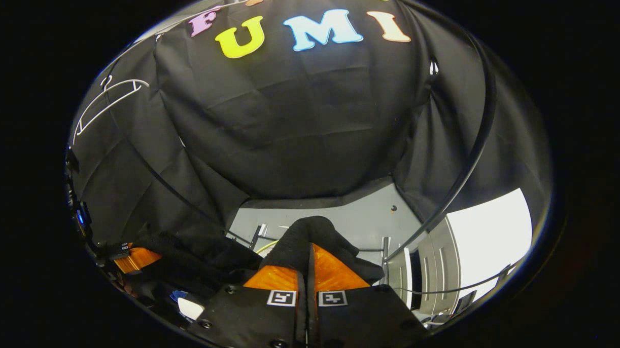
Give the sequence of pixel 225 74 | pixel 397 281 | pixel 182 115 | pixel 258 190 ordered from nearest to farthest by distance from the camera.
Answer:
1. pixel 397 281
2. pixel 225 74
3. pixel 182 115
4. pixel 258 190

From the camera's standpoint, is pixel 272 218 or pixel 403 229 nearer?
pixel 403 229

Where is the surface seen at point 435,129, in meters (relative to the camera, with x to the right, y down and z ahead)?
(0.668, -0.270, 0.642)

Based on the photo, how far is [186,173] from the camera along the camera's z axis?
2.646 ft

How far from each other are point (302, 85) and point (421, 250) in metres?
0.886

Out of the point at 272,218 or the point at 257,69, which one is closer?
the point at 257,69

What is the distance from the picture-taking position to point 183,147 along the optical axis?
0.793 metres

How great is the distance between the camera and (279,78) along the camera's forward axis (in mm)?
625

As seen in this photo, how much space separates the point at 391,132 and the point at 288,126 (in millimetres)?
547

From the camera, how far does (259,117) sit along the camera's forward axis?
29.32 inches

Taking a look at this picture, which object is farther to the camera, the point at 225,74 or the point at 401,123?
the point at 401,123

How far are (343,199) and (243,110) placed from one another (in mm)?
863

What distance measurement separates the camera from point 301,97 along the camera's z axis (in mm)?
674

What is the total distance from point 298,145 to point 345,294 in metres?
0.805

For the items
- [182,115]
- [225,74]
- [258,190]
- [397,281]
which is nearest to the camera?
[397,281]

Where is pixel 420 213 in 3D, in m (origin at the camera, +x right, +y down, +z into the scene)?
(0.652, 0.256, 0.771)

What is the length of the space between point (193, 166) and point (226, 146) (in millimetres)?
322

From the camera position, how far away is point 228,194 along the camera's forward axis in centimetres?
109.0

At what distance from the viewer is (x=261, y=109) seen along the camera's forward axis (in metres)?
0.717

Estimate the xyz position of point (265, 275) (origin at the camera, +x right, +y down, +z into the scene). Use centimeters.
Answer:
(-2.8, 7.4, 8.2)

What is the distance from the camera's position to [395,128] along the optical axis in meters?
0.770

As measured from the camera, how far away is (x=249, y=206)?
1.219m

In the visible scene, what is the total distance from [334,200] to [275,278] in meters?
1.013
